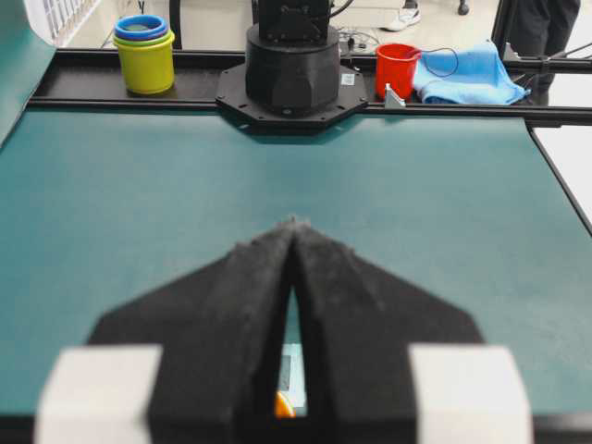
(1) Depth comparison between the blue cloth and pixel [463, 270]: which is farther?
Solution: the blue cloth
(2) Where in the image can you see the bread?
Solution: not in this picture
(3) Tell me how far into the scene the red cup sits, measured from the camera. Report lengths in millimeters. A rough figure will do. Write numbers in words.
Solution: eight hundred five millimetres
